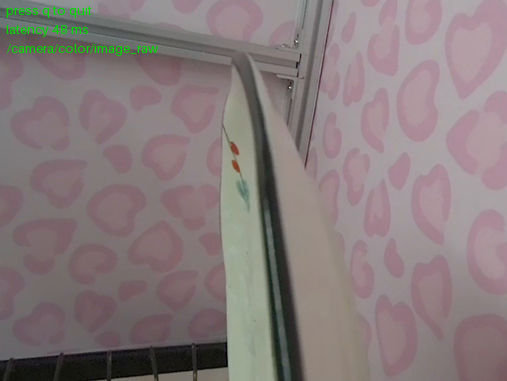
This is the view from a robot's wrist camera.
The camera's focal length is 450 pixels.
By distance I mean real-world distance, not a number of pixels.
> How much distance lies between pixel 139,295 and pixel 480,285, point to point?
52.0 centimeters
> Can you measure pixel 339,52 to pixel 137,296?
44.0 centimeters
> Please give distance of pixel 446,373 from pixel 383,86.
27.2 centimeters
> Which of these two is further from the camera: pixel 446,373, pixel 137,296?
pixel 137,296
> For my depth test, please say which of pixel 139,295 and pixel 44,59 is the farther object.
pixel 139,295
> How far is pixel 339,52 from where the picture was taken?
56.3 centimeters
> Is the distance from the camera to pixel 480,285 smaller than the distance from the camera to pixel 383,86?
yes
